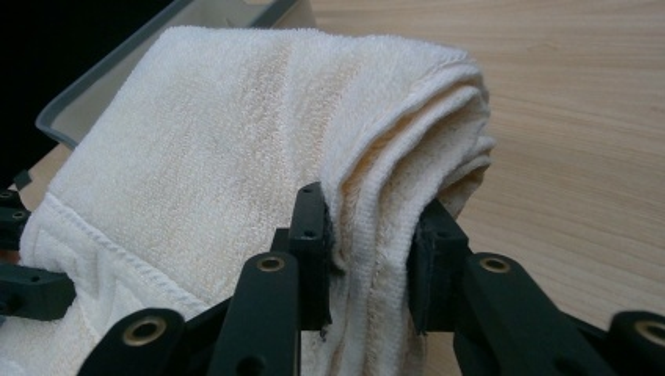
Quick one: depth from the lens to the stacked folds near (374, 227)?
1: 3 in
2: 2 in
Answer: 1
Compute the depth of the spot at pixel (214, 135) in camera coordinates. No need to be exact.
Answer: 4 in
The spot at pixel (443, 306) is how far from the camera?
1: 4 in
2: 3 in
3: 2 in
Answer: 2
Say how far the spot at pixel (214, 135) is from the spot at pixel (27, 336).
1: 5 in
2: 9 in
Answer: 1
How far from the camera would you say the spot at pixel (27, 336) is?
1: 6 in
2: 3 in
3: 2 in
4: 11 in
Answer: 1
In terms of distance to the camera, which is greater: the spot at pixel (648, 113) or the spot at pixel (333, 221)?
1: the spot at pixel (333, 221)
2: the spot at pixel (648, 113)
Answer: 2
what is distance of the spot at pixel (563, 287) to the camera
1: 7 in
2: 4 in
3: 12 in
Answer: 1
